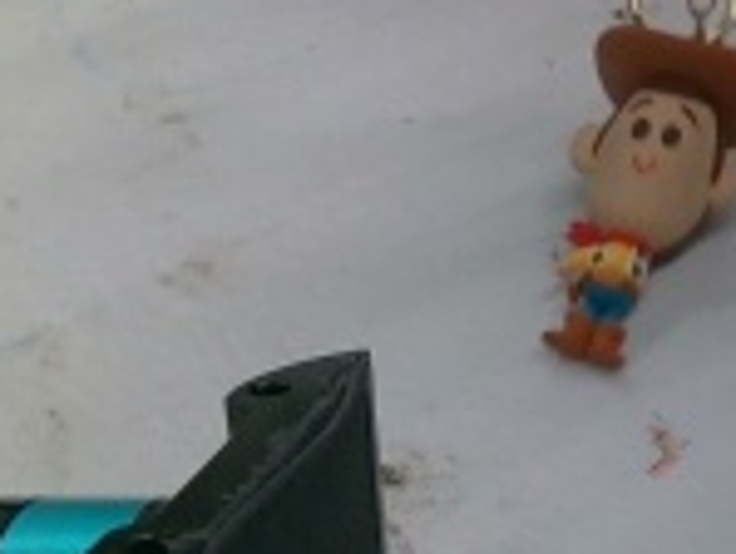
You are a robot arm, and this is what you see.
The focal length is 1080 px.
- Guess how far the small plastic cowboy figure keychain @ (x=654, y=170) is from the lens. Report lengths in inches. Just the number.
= 8.0
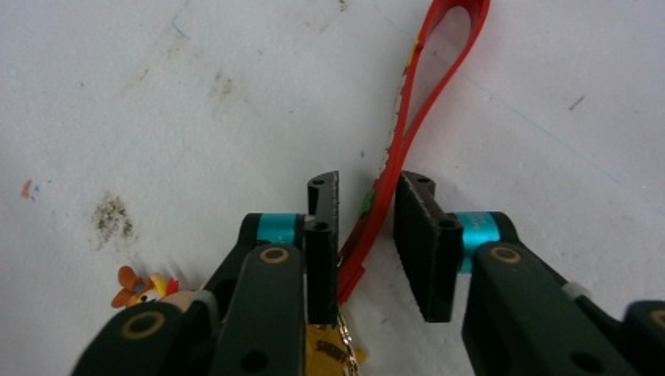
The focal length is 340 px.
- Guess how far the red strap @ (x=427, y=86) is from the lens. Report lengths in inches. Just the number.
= 4.3
